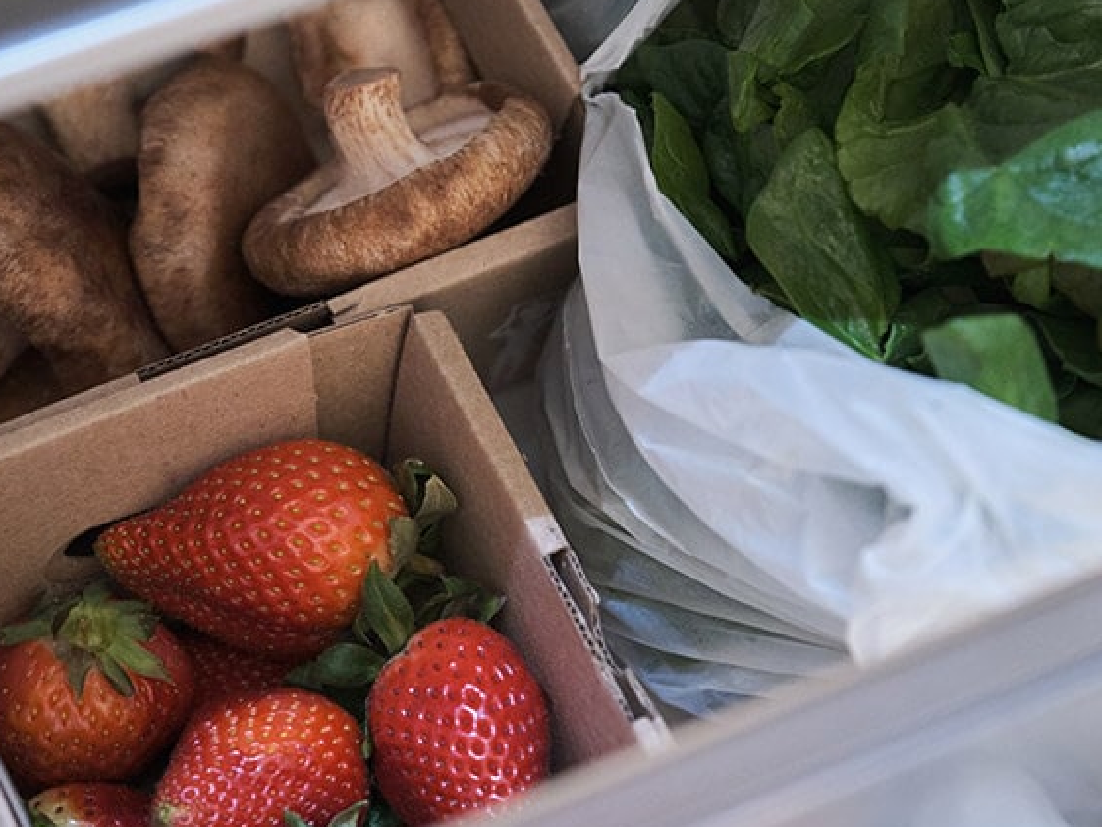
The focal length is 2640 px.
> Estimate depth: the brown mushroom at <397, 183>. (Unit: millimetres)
476
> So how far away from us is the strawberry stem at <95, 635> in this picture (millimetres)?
458
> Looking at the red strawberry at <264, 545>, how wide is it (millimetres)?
36
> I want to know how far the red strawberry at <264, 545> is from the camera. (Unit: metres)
0.456
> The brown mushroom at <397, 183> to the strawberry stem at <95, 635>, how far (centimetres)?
9.7
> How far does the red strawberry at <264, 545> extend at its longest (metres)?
0.052
